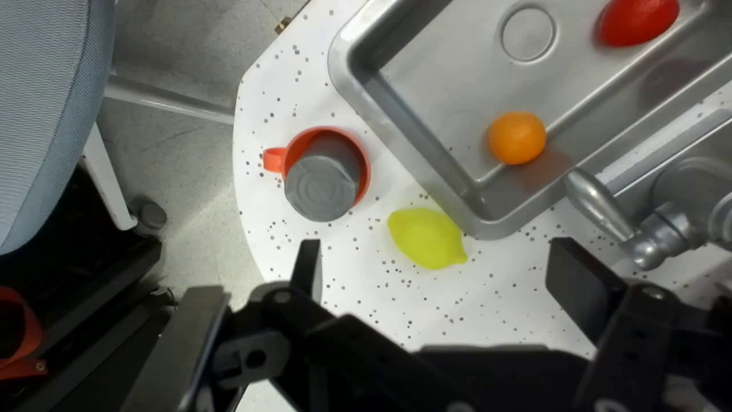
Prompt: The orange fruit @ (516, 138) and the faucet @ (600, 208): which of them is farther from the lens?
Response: orange fruit

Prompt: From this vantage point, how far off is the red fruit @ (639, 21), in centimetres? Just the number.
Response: 27.1

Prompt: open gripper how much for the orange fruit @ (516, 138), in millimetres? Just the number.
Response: 42

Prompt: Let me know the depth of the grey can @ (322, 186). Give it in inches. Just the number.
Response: 9.7

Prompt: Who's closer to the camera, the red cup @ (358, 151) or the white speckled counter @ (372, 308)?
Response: red cup

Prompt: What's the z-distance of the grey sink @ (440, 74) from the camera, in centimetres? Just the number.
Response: 33.3

